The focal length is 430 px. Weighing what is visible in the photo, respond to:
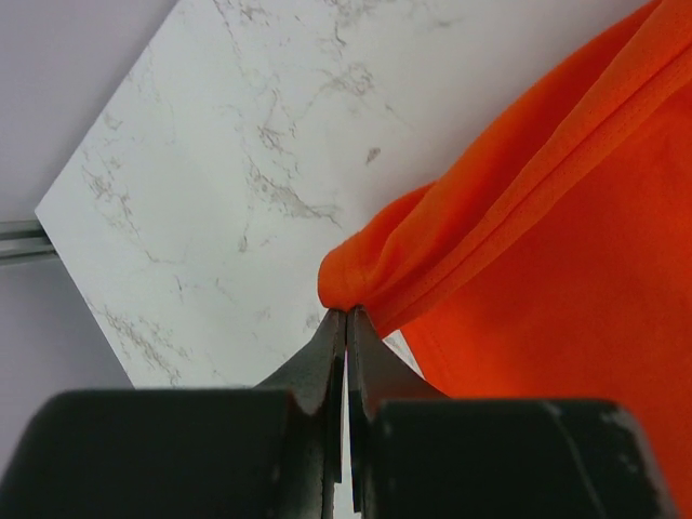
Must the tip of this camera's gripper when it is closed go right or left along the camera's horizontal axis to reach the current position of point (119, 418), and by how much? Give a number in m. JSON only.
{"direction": "left", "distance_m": 0.017}

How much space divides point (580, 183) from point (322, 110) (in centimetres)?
14.6

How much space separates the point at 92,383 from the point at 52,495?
0.44m

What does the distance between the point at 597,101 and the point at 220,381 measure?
0.964 ft

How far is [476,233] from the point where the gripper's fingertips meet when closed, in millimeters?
64

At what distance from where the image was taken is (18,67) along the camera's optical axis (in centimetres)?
26.9

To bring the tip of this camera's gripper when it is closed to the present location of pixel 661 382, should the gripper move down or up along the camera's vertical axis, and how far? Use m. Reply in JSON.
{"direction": "down", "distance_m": 0.040}

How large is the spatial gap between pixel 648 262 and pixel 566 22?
0.388 ft

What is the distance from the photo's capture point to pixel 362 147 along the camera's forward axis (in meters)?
0.25

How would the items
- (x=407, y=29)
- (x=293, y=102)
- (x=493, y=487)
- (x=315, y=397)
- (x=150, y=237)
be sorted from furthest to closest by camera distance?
1. (x=150, y=237)
2. (x=293, y=102)
3. (x=407, y=29)
4. (x=315, y=397)
5. (x=493, y=487)

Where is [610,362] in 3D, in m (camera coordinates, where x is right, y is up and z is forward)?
(0.129, -0.051, 0.209)

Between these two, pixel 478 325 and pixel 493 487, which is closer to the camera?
pixel 493 487

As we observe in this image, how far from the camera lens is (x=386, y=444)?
3.4cm

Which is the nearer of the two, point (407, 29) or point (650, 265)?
point (650, 265)

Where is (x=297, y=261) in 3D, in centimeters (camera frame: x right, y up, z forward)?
(-3.5, 0.0, 27.6)

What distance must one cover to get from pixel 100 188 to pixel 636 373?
38.9cm

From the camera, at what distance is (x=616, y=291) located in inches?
7.98

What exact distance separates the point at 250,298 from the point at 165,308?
8.5cm

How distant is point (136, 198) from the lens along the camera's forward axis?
0.33m

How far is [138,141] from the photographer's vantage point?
1.043 feet

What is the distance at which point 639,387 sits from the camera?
206 millimetres

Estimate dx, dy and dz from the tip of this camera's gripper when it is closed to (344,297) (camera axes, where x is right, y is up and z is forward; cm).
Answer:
(-0.1, 0.5, 1.2)

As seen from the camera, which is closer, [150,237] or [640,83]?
[640,83]

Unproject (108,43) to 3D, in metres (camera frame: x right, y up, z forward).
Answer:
(-0.168, 0.150, 0.289)

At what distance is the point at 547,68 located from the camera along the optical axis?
0.20m

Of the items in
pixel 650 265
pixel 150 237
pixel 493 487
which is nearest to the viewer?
pixel 493 487

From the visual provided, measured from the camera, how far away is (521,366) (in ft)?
0.74
